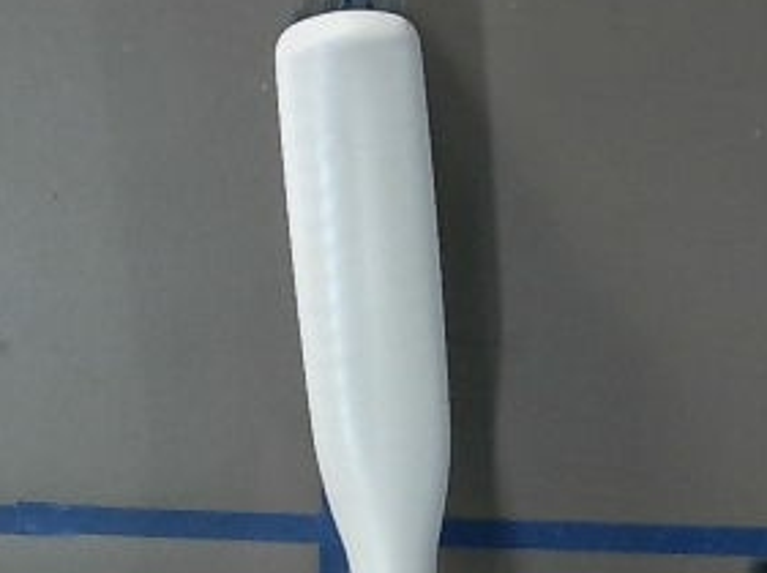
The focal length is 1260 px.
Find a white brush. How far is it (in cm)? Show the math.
Position in the image: (358, 195)
Opposite edges: (310, 409), (446, 397)
Apparent span = sqrt((446 - 310)^2 + (409 - 397)^2) = 137 px
Physical span: about 3.7 cm
Depth = focal length * physical span / apparent span = 1260 * 3.7 / 137 = 34.0 cm
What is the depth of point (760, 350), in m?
0.392
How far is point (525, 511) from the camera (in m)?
0.402
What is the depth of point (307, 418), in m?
0.398
